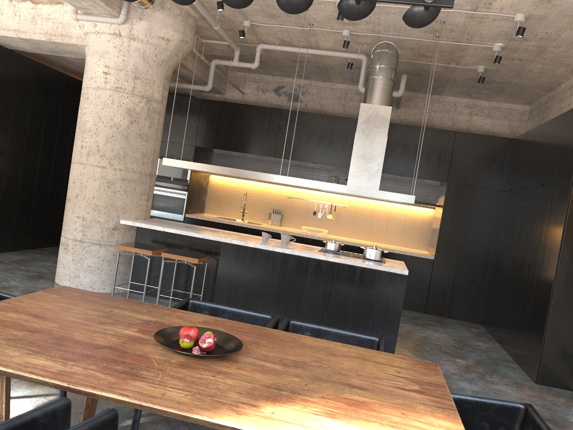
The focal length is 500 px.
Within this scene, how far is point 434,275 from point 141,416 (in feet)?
19.5

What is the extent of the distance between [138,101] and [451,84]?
504cm

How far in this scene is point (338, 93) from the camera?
9377 mm

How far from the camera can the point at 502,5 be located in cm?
500

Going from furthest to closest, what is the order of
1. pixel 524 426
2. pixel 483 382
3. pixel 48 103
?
pixel 48 103 → pixel 483 382 → pixel 524 426

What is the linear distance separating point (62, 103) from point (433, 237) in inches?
267

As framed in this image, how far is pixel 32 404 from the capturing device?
10.4 ft

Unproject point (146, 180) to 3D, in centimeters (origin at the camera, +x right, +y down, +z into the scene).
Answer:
(-182, -45, 645)

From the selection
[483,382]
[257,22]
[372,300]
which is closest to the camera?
[483,382]

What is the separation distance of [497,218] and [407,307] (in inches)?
79.5

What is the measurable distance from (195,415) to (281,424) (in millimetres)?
308

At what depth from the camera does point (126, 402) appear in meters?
1.79

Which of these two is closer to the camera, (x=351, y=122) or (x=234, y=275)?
(x=234, y=275)

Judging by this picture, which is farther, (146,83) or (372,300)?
(146,83)

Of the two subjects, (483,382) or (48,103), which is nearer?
(483,382)

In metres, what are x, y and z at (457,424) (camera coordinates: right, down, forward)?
(0.70, 0.85, 2.02)

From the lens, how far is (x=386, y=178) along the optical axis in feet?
30.3

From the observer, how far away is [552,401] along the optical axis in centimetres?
481

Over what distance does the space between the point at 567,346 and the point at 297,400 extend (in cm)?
438

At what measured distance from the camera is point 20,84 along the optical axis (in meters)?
7.48

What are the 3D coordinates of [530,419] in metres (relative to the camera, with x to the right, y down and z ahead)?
(1.16, 0.97, 2.36)

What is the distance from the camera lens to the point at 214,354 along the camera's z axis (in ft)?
7.79

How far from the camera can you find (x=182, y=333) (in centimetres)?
244
